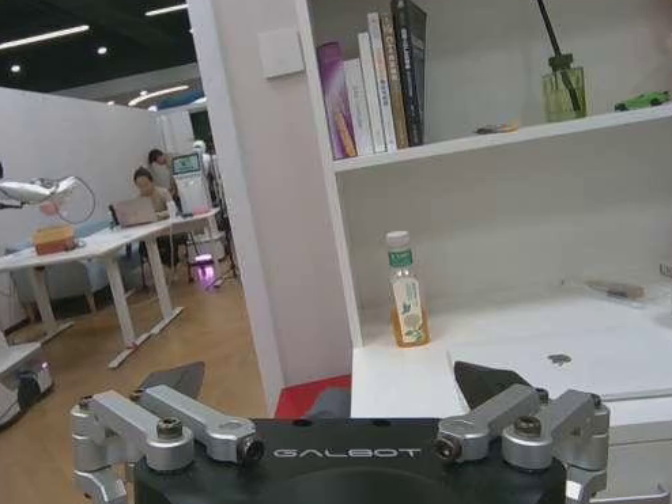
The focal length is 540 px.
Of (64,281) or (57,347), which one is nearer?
(57,347)

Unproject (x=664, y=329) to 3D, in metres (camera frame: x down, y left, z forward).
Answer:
(0.123, -0.519, 0.876)

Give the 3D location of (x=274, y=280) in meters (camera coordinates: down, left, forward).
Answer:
(0.065, 0.142, 1.222)

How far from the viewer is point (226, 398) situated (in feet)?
8.398

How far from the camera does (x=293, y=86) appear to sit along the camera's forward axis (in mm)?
1132

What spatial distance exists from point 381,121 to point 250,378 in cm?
205.9

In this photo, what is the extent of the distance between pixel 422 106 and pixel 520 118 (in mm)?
240

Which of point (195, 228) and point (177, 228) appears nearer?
point (177, 228)

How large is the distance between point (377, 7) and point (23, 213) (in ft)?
14.315

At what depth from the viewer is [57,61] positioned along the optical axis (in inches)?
247.07

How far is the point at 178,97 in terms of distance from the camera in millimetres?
5806

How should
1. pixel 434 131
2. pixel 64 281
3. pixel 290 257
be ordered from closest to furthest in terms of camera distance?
pixel 434 131, pixel 290 257, pixel 64 281

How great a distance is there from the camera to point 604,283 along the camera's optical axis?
1.076m

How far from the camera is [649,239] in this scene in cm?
116.4

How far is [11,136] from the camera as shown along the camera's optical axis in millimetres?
4590

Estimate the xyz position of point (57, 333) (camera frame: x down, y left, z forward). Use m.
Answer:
(0.640, 2.176, 4.058)

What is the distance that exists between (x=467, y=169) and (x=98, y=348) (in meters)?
3.221

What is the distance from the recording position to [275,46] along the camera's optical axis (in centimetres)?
111.3

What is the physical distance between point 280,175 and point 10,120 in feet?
14.911

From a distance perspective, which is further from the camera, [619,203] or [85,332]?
[85,332]

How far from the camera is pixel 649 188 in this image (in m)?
1.143

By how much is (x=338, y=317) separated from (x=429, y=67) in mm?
575

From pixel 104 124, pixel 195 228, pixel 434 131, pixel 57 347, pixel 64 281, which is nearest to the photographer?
pixel 434 131
